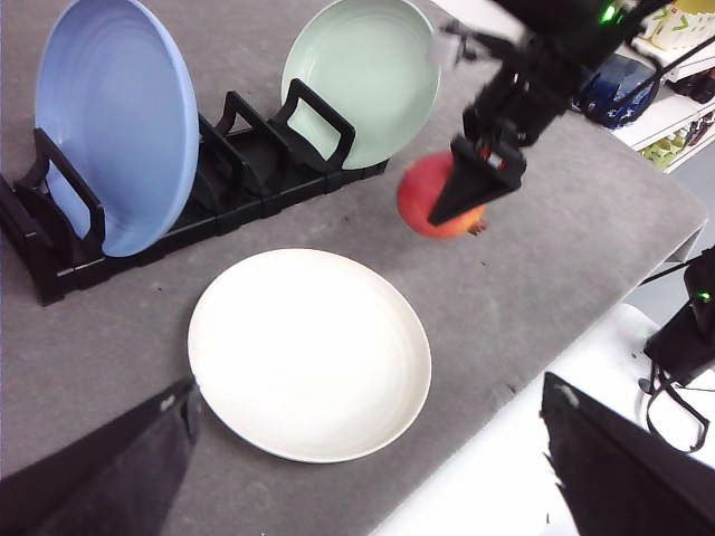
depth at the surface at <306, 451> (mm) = 375
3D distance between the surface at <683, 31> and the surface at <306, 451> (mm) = 1650
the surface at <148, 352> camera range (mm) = 402
